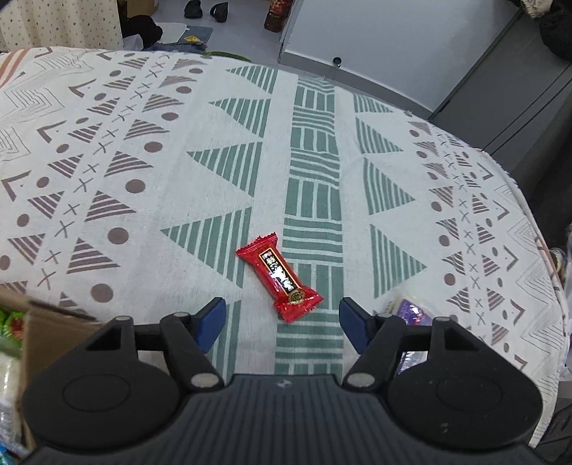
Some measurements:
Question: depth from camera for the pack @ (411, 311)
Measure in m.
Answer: The pack @ (411, 311) sits about 0.208 meters away.

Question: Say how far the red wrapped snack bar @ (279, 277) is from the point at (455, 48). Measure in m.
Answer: Looks like 1.449 meters.

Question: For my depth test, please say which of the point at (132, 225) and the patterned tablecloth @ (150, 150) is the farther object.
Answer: The patterned tablecloth @ (150, 150) is more distant.

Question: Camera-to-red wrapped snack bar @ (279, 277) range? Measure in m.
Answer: I'd estimate 0.199 meters.

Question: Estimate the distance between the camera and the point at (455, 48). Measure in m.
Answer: Somewhere near 0.853 meters.

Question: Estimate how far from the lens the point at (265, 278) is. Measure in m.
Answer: The camera is 0.198 meters from the point at (265, 278).

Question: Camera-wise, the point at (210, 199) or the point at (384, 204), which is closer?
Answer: It's the point at (210, 199).

